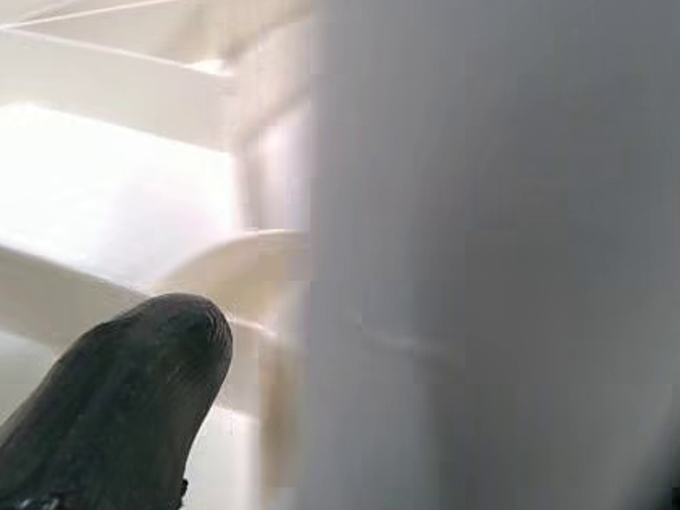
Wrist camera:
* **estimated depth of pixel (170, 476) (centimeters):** 8.2
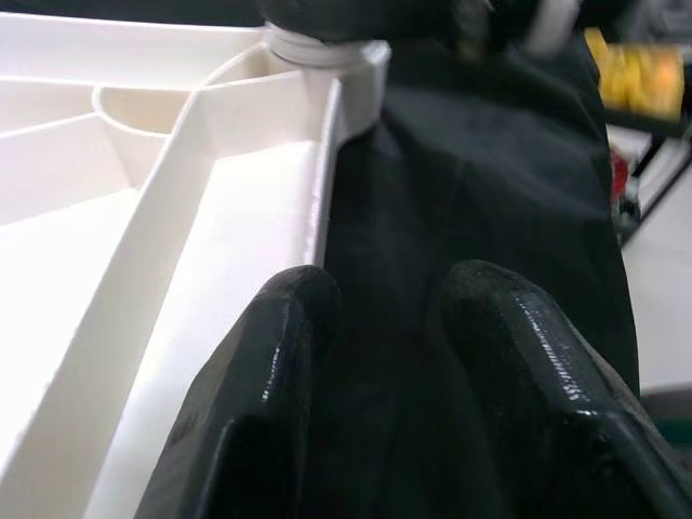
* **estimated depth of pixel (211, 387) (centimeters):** 6.1
